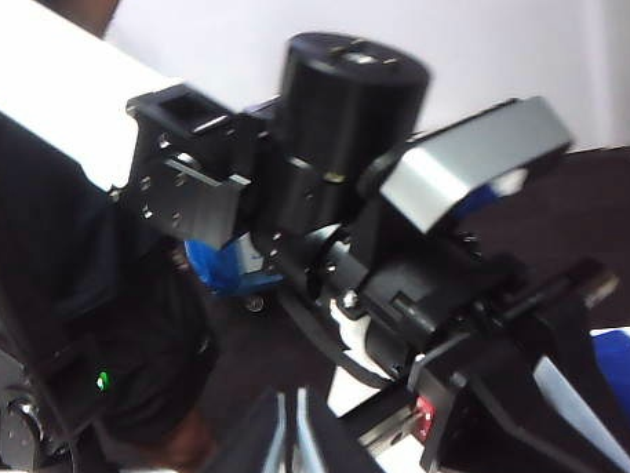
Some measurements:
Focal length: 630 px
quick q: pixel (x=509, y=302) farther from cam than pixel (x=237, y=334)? No
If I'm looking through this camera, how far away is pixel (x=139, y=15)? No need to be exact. Its depth is about 2.9 m.
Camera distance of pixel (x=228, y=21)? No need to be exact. About 2.9 m from the camera.
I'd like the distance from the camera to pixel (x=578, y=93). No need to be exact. I'd estimate 2.7 m.
